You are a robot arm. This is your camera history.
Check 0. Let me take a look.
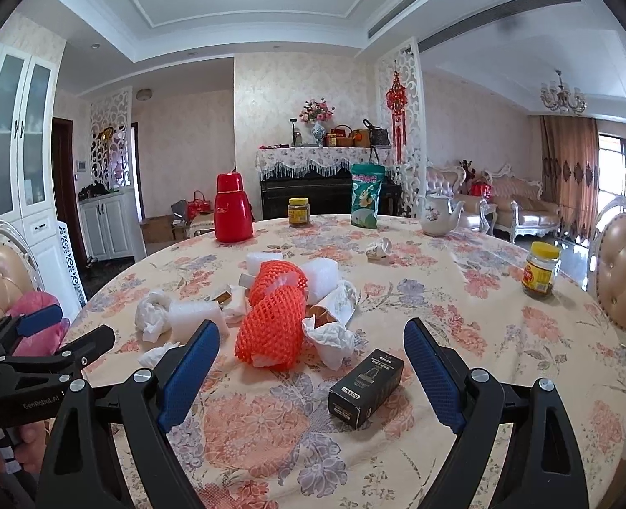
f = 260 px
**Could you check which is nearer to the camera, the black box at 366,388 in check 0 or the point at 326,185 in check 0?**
The black box at 366,388 in check 0

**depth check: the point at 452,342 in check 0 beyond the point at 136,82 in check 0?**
No

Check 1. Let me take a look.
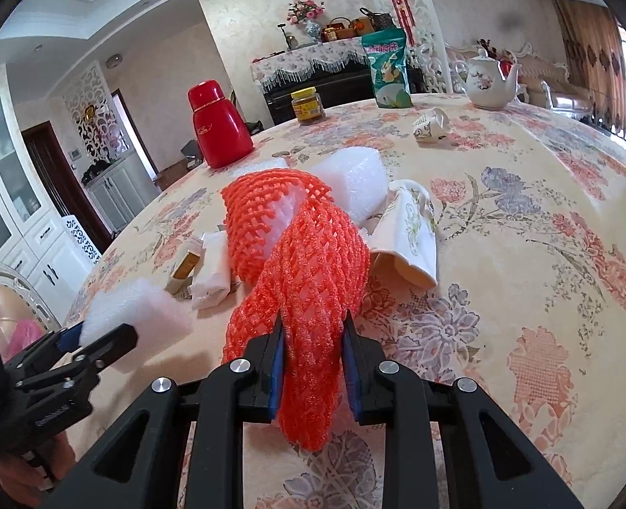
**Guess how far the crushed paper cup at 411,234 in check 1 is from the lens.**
0.17 meters

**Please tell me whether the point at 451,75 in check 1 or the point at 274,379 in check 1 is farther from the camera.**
The point at 451,75 in check 1

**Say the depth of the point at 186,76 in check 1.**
2.84 meters

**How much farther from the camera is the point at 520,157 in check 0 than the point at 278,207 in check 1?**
3.41 meters

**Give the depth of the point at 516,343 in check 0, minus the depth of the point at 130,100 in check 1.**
-2.49 meters

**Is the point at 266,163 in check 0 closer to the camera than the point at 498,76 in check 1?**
No

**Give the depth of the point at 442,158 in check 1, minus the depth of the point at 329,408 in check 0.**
0.09 meters

